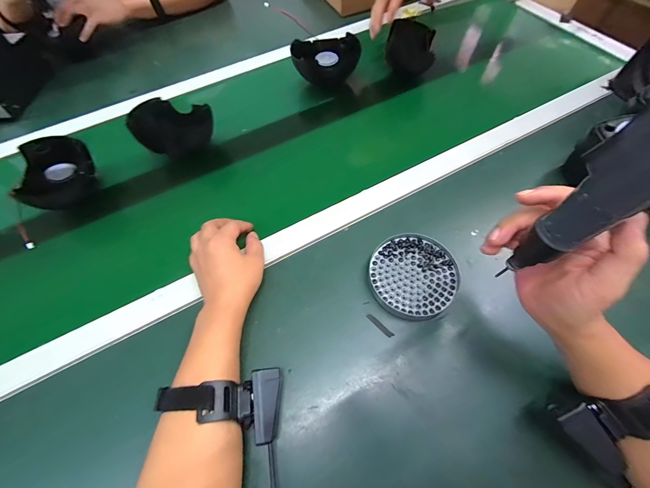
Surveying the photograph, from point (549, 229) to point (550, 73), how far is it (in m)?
1.120

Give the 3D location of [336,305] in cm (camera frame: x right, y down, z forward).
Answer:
(1.5, 8.0, 39.2)

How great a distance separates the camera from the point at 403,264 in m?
0.405

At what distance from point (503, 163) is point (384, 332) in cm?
38.4

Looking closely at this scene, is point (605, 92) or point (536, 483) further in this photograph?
point (605, 92)

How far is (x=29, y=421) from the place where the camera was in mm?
351

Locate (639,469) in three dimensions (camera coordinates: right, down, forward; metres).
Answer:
(0.270, 0.193, 0.257)

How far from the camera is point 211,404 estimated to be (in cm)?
28.3

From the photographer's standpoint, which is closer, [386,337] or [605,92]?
[386,337]

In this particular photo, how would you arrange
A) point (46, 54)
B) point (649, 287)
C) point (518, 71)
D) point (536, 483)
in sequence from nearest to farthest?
point (536, 483), point (649, 287), point (46, 54), point (518, 71)

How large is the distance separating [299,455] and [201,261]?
24.3cm

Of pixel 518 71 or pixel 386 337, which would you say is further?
pixel 518 71

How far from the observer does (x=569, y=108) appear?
611 mm

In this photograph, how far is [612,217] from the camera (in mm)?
181

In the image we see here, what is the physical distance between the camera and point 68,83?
0.673m

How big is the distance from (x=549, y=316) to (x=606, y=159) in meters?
0.155

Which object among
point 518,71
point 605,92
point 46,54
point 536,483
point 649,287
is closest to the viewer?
point 536,483

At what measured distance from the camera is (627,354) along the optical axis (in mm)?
262

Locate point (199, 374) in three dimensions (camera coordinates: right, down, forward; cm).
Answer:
(-12.6, 13.0, 30.0)

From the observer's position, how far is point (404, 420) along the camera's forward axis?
338mm

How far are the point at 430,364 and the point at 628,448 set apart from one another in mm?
173

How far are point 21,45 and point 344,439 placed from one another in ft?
3.045

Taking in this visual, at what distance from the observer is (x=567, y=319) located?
254 mm
